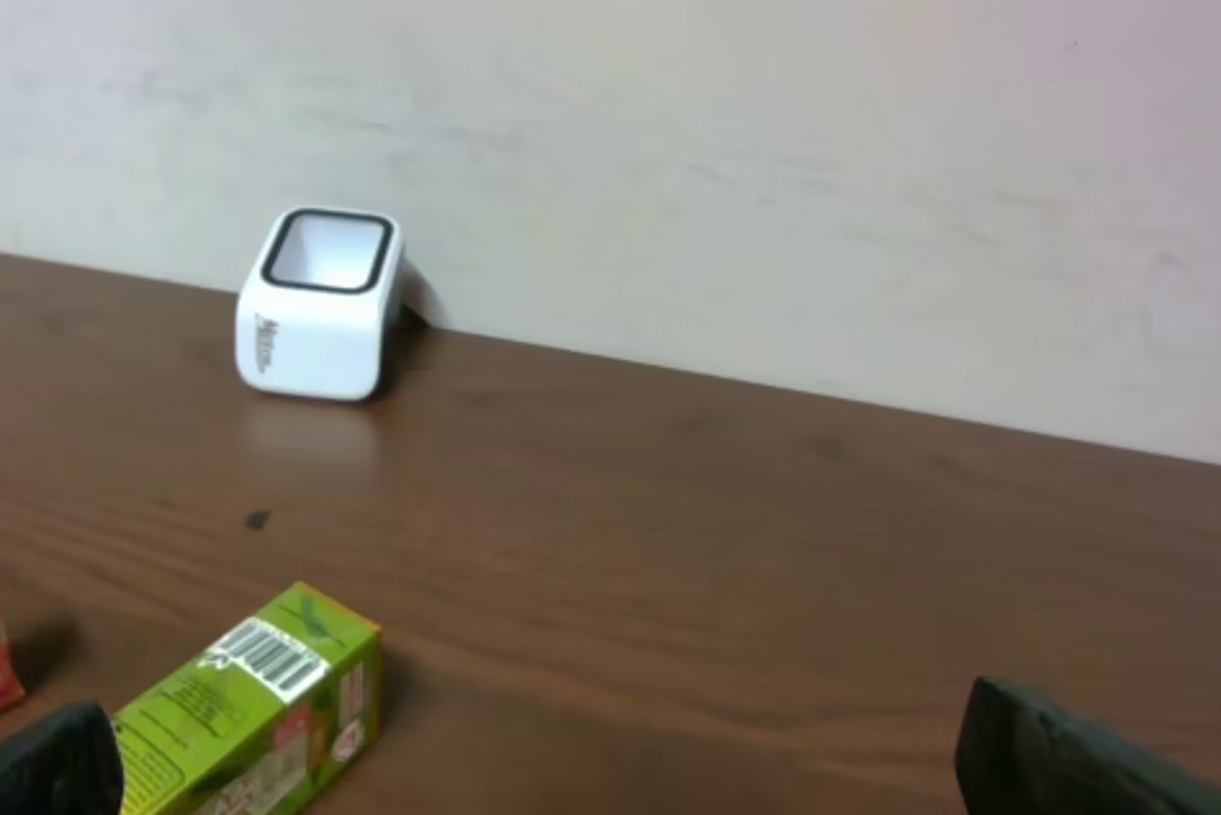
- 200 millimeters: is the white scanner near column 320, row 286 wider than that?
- no
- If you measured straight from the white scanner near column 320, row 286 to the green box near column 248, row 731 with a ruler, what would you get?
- Best guess: 31.9 centimeters.
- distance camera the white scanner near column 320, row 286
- Around 48.6 centimeters.
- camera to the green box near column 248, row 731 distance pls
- Approximately 22.1 centimeters.
